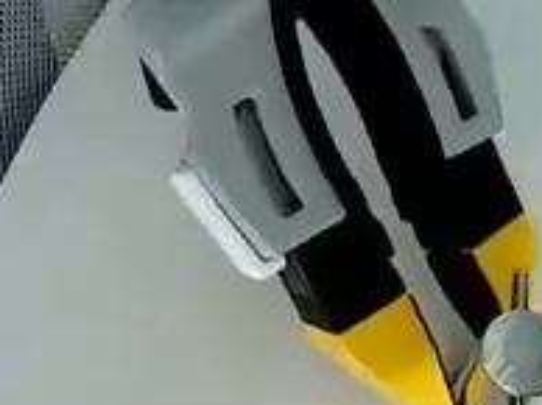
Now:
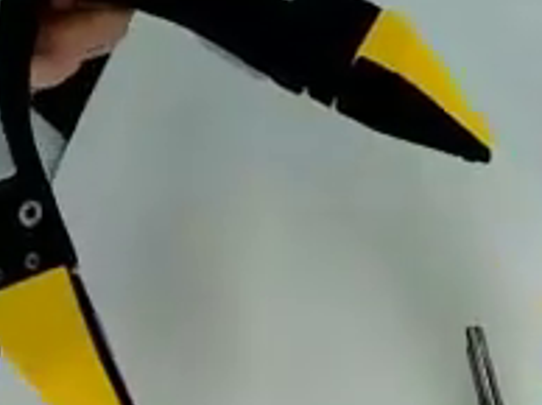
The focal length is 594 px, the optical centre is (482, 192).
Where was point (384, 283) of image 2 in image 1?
hidden
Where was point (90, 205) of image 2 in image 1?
hidden
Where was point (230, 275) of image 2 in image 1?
hidden
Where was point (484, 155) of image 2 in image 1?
moved
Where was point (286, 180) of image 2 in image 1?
hidden
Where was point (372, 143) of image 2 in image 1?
hidden
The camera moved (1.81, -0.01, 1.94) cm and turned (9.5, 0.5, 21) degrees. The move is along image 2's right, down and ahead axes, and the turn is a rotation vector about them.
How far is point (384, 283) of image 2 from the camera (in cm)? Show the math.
Same point in image 1: hidden, so can't triangulate
Depth ≈ 20.3 cm
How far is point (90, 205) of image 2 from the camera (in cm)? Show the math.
Same point in image 1: hidden, so can't triangulate
Depth ≈ 23.5 cm
